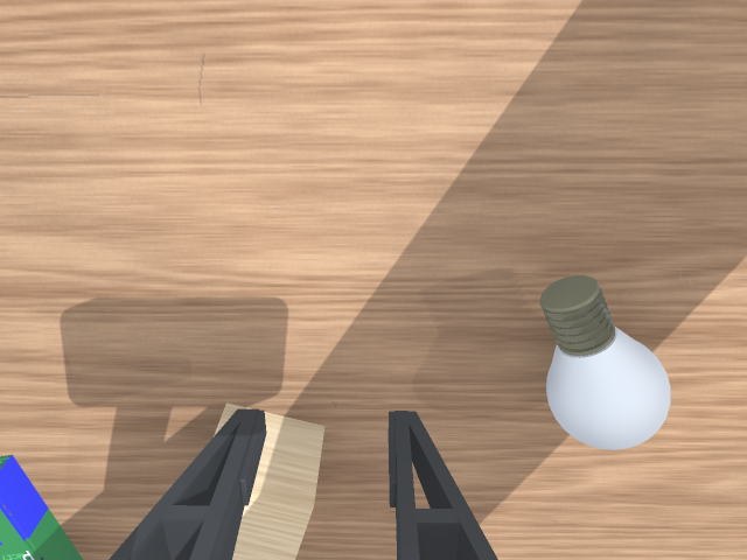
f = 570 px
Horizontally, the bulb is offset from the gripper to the right.
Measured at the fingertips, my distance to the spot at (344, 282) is 0.04m.
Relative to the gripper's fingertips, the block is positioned 0.01m left, 0.03m down and 0.01m forward.
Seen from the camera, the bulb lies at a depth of 0.13m.
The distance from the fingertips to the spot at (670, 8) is 0.11m.
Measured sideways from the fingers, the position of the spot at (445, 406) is 0.03m right.
